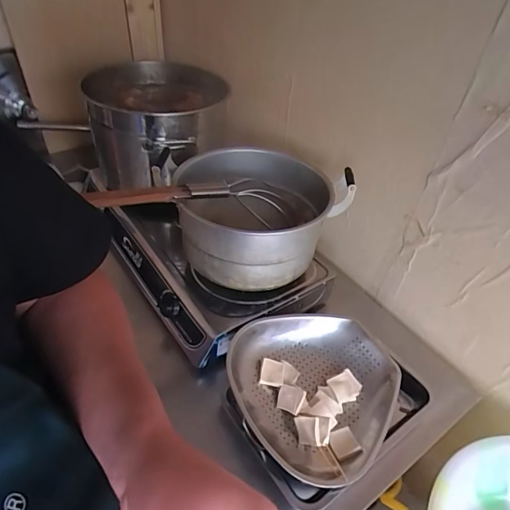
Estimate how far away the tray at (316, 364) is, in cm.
75.2
